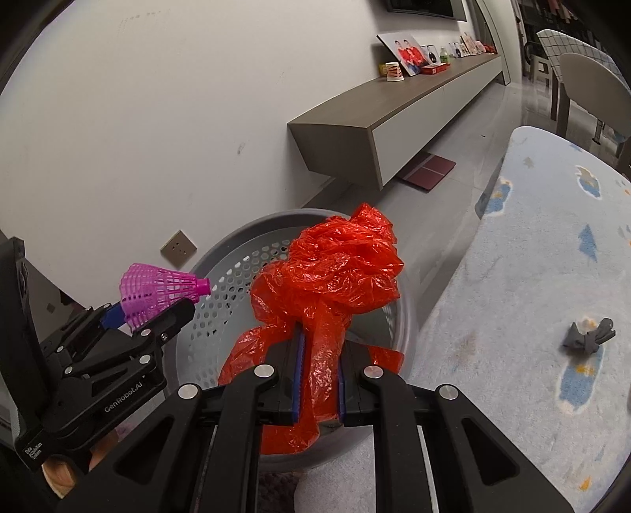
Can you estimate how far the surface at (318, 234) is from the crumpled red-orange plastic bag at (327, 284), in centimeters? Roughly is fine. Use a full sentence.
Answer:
Measured in 3D, the distance from the crumpled red-orange plastic bag at (327, 284) to the surface at (318, 234) is 3 cm.
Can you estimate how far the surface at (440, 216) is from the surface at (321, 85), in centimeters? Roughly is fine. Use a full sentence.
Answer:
Measured in 3D, the distance from the surface at (321, 85) to the surface at (440, 216) is 63 cm.
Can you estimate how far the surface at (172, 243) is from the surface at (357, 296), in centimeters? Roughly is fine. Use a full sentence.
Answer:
Measured in 3D, the distance from the surface at (357, 296) to the surface at (172, 243) is 66 cm.
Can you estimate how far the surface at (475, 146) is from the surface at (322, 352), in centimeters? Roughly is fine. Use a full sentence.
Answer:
Measured in 3D, the distance from the surface at (322, 352) to the surface at (475, 146) is 132 cm.
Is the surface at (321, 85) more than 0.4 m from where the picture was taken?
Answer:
Yes.
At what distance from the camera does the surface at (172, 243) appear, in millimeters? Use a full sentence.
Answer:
From the lens, the surface at (172, 243) is about 602 mm away.
